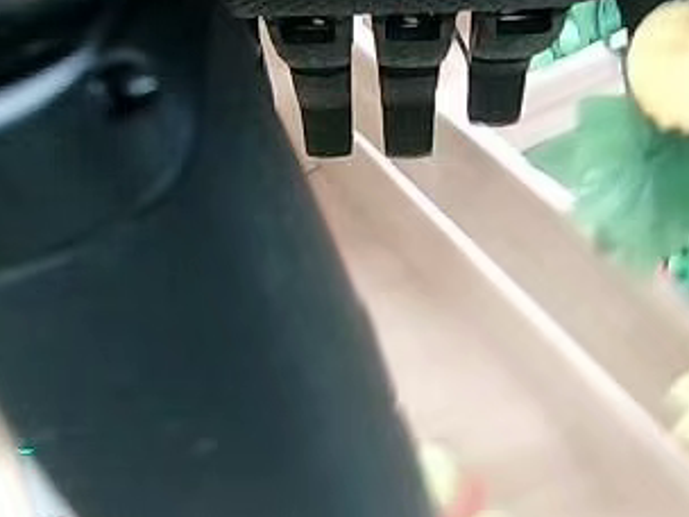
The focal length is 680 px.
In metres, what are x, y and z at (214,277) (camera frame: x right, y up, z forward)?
(-0.012, -0.002, 0.061)

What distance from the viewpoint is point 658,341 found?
0.598ft

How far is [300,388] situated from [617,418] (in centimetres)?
17.5

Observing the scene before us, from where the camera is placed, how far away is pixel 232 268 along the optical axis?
6.2cm

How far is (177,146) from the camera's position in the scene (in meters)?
0.06

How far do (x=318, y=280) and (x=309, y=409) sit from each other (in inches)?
0.53

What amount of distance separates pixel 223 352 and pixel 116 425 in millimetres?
12

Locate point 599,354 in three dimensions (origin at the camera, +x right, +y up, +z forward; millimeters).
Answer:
(76, -28, 210)

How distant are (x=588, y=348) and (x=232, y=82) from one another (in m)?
0.18

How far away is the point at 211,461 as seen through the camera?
7.0 centimetres

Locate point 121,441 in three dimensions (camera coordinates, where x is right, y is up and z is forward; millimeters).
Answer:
(-22, -17, 66)

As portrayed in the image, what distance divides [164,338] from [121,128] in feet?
0.07

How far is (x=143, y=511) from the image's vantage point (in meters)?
0.07

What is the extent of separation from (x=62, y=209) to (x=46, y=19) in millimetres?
15

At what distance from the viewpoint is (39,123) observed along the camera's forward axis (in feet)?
0.16

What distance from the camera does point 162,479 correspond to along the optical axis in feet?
0.23

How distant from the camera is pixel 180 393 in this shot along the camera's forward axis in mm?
65

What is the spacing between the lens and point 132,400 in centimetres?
6.4
